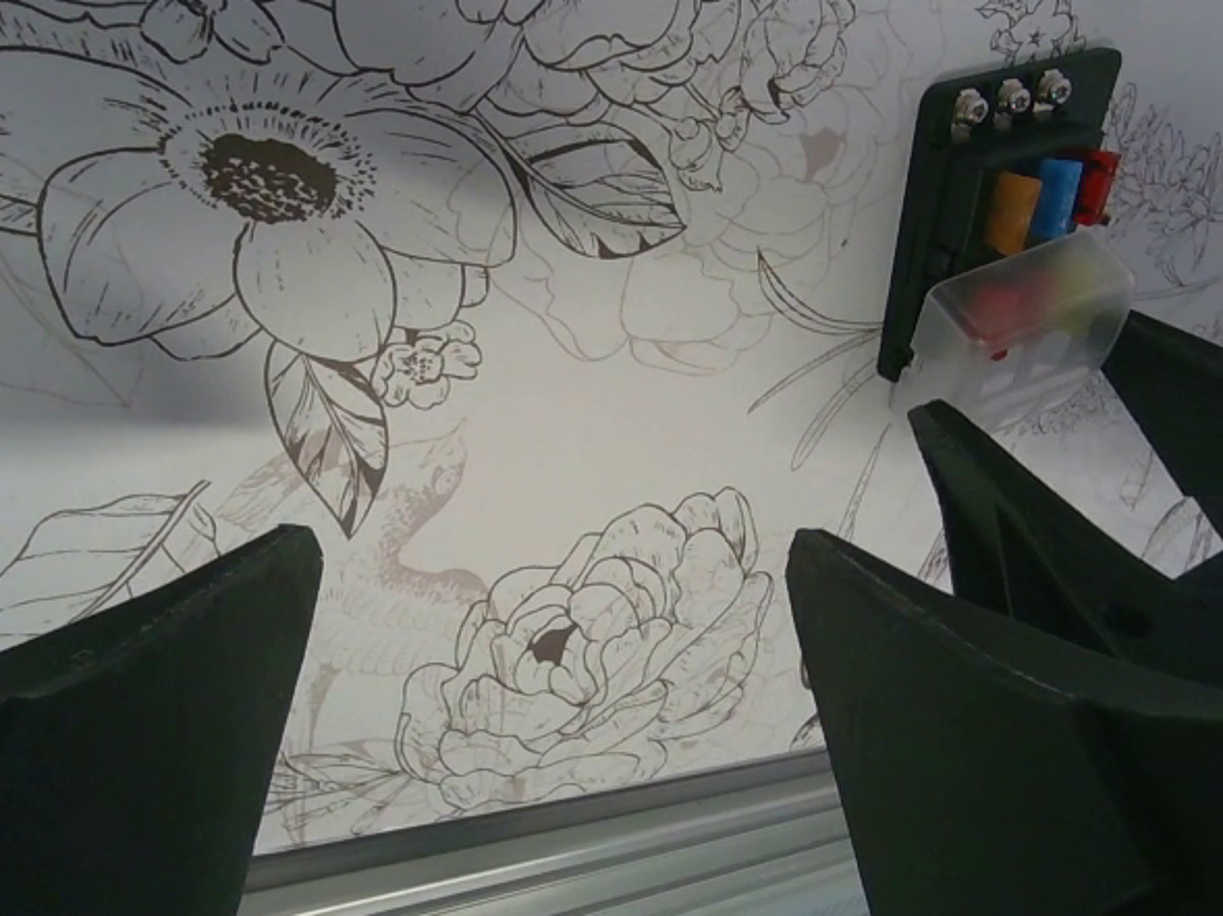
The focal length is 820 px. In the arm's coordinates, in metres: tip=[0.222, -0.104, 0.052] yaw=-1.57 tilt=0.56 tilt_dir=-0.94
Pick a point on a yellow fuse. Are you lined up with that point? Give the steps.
Yellow fuse: pixel (1012, 204)
Where the gripper would land: (435, 422)
Error right in the picture ≈ 0.149 m
Error up in the picture ≈ 0.038 m
Picture right, in the arm's axes = (cos(yaw), sin(yaw)) = (cos(-1.57), sin(-1.57)) = (0.001, -1.000)
Picture up, in the arm's axes = (-sin(yaw), cos(yaw)) = (1.000, 0.001)
Move = error right × picture right + error up × picture up = 0.149 × (0.001, -1.000) + 0.038 × (1.000, 0.001) = (0.038, -0.149) m
Goal = tip + move = (0.222, -0.104) + (0.038, -0.149) = (0.260, -0.253) m
Length of the move = √(0.038² + (-0.149)²) = 0.154 m
Lined up (within 0.02 m)? 0.154 ≥ 0.02, so no
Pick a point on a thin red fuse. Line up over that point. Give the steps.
Thin red fuse: pixel (1101, 163)
Where the gripper would land: (435, 422)
Error right in the picture ≈ 0.176 m
Error up in the picture ≈ 0.046 m
Picture right, in the arm's axes = (cos(yaw), sin(yaw)) = (cos(-1.57), sin(-1.57)) = (0.001, -1.000)
Picture up, in the arm's axes = (-sin(yaw), cos(yaw)) = (1.000, 0.001)
Move = error right × picture right + error up × picture up = 0.176 × (0.001, -1.000) + 0.046 × (1.000, 0.001) = (0.046, -0.176) m
Goal = tip + move = (0.222, -0.104) + (0.046, -0.176) = (0.268, -0.280) m
Length of the move = √(0.046² + (-0.176)²) = 0.182 m
Lined up before the move (within 0.02 m)? 0.182 ≥ 0.02, so no
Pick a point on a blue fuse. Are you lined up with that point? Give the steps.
Blue fuse: pixel (1060, 173)
Where the gripper would land: (435, 422)
Error right in the picture ≈ 0.159 m
Error up in the picture ≈ 0.045 m
Picture right, in the arm's axes = (cos(yaw), sin(yaw)) = (cos(-1.57), sin(-1.57)) = (0.001, -1.000)
Picture up, in the arm's axes = (-sin(yaw), cos(yaw)) = (1.000, 0.001)
Move = error right × picture right + error up × picture up = 0.159 × (0.001, -1.000) + 0.045 × (1.000, 0.001) = (0.045, -0.159) m
Goal = tip + move = (0.222, -0.104) + (0.045, -0.159) = (0.267, -0.263) m
Length of the move = √(0.045² + (-0.159)²) = 0.165 m
Lined up (within 0.02 m)? 0.165 ≥ 0.02, so no
